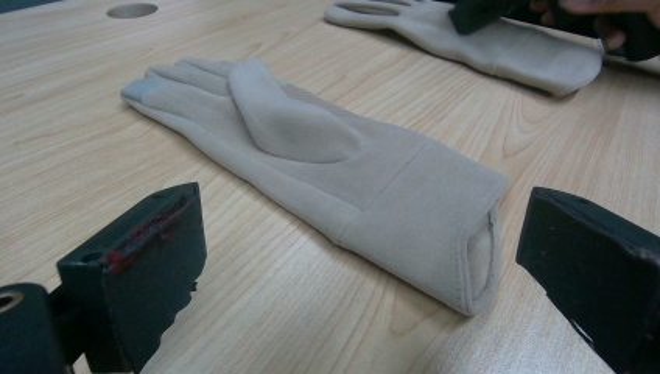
Q: Estimate the real-world distance between the surface at (288, 246) and the surface at (296, 206). I need it in cm.
A: Approximately 2.3 cm.
Q: Give an estimate of the distance between the surface at (53, 52) and the surface at (228, 356). I need it in cm.
A: Roughly 30.5 cm.
Q: What's the depth to the surface at (53, 52) (cm)?
A: 27.7 cm or so.
Q: Given the surface at (288, 246) and the surface at (97, 356), return the one closer to the camera.
A: The surface at (97, 356), I think.
Q: What depth does the camera see the surface at (228, 356) at (cm)?
A: It's roughly 11.3 cm from the lens.
Q: Which is farther out, the surface at (296, 206) or the surface at (396, 136)?
A: I'd go with the surface at (396, 136).
